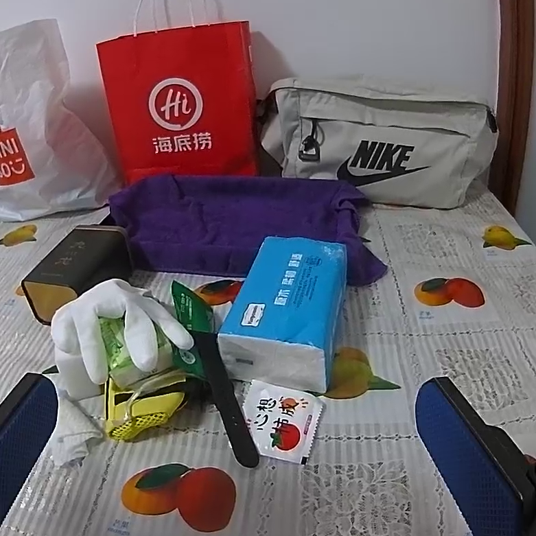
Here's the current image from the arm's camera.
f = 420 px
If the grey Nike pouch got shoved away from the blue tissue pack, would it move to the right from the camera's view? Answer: yes
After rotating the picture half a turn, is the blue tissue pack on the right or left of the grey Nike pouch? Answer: right
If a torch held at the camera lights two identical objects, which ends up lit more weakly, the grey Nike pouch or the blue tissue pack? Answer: the grey Nike pouch
